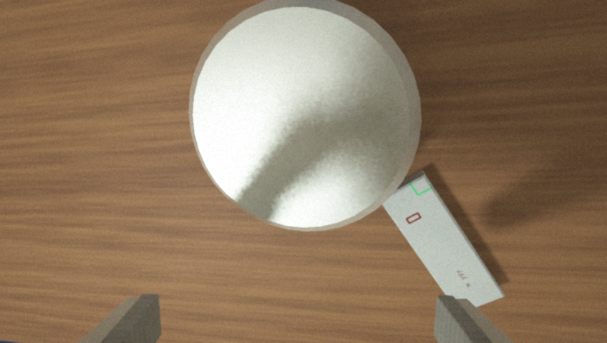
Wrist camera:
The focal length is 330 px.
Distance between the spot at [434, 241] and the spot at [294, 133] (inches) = 3.2
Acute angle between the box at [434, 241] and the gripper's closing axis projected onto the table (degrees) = 53
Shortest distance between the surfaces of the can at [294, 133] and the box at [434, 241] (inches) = 0.2
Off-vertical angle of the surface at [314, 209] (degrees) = 90
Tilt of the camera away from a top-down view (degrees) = 22
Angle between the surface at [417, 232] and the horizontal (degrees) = 0
